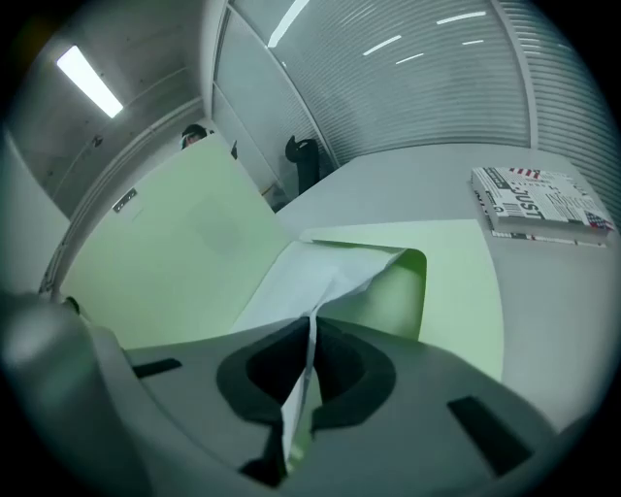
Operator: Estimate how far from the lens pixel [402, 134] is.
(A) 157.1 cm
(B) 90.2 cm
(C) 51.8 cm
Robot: C
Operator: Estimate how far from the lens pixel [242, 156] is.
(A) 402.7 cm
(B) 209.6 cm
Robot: B
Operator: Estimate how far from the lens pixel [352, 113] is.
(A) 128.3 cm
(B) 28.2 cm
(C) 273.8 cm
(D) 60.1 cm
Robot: D
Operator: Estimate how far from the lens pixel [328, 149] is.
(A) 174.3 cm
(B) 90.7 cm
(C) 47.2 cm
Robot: B
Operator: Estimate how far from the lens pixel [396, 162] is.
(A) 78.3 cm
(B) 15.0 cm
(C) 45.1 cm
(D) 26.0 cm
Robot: C
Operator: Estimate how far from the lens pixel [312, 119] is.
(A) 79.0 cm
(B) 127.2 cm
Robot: A
